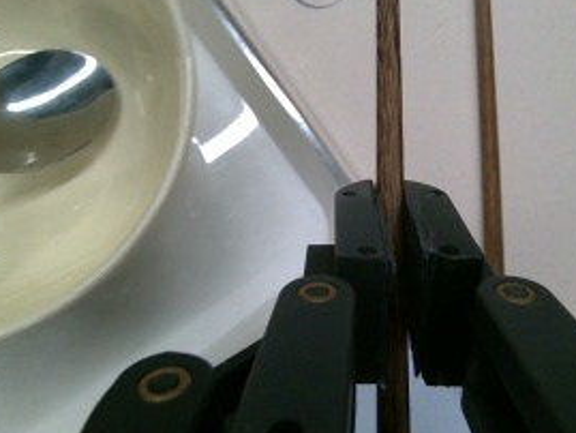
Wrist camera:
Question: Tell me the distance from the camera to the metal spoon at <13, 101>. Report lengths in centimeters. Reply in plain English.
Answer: The depth is 15.6 centimeters.

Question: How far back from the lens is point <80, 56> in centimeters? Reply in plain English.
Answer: The depth is 16.3 centimeters.

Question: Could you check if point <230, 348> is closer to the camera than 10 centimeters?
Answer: No.

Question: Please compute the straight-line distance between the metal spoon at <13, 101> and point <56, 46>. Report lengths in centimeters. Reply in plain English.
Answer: My estimate is 2.5 centimeters.

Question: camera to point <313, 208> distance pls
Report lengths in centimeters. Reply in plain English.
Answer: The camera is 18.2 centimeters from point <313, 208>.

